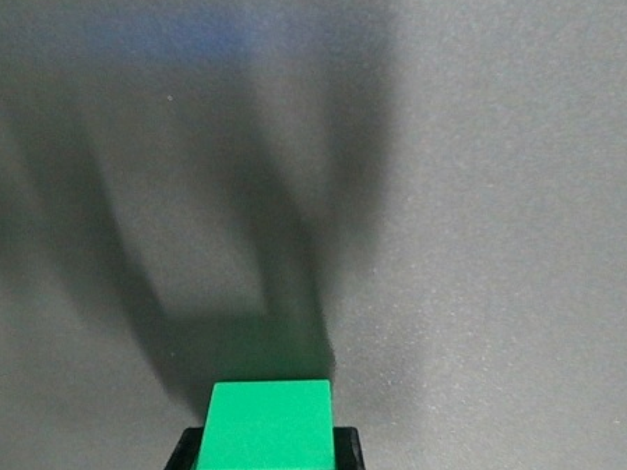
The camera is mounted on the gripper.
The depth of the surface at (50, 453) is 0.165 meters.
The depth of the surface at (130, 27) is 0.117 meters.
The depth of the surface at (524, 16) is 0.120 meters.
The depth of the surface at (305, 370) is 0.158 meters.
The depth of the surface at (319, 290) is 0.146 meters.
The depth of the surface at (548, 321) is 0.152 meters.
